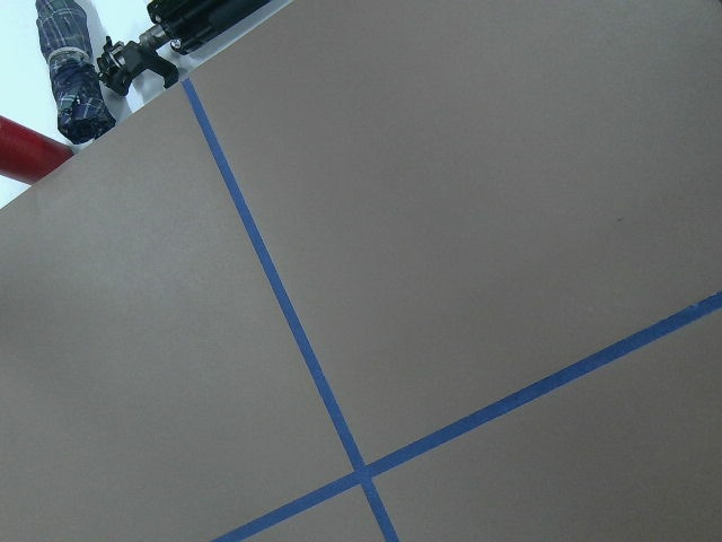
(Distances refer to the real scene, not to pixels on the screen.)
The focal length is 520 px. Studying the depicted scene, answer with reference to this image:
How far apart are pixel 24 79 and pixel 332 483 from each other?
2.201ft

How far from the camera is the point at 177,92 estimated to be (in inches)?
20.02

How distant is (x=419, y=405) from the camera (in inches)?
15.92

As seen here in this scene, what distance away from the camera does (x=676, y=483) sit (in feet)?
1.148

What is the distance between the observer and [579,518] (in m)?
0.364

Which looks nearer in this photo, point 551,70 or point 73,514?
point 551,70

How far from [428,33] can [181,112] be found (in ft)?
0.795

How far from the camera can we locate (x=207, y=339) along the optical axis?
464 mm

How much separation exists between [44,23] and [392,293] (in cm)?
58.6

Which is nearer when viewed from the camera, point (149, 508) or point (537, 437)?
point (537, 437)

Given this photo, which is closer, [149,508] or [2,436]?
[149,508]

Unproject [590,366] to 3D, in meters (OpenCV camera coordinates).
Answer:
(0.163, 0.066, 0.375)

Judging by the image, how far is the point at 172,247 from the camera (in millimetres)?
487

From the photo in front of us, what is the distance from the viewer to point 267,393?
44.0 centimetres

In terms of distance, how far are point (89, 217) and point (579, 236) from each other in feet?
1.475

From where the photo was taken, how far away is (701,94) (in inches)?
14.87

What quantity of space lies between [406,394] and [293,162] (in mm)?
221

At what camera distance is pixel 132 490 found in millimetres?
464

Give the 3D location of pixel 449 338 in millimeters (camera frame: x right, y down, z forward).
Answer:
(68, 49, 405)

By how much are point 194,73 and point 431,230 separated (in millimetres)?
282

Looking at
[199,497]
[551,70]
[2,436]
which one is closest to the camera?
[551,70]

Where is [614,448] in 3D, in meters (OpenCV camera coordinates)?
(0.175, 0.121, 0.363)

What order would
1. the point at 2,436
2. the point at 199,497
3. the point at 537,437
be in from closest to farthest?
the point at 537,437
the point at 199,497
the point at 2,436
